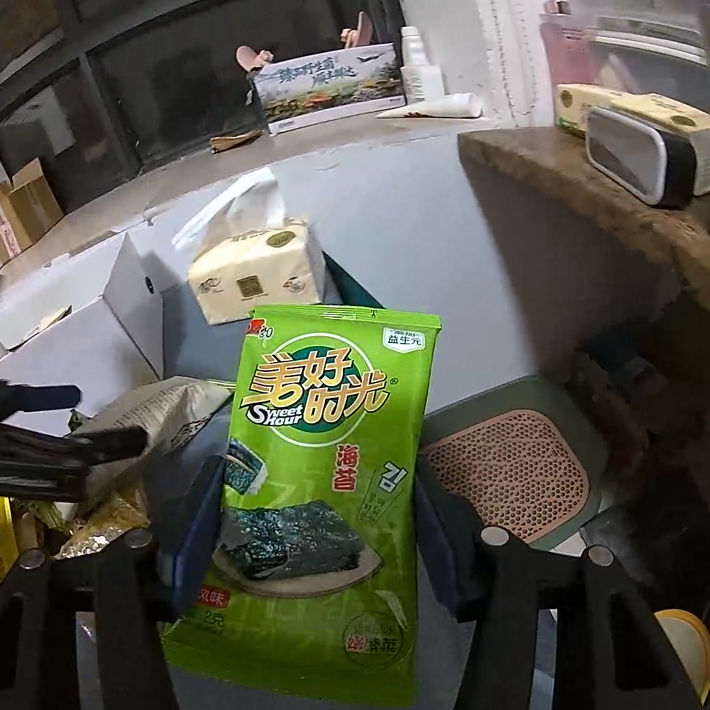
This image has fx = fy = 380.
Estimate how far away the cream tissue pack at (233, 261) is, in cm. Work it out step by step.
Actual size ≈ 13.9 cm
Edge pixels: (189, 283), (308, 226)
Apparent size = √((308 - 189)² + (283 - 226)²) = 132 px
Depth = focal length × actual size / apparent size = 380 × 13.9 / 132 = 40.0 cm
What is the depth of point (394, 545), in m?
0.094
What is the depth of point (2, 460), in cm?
12.5
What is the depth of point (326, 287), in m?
0.443
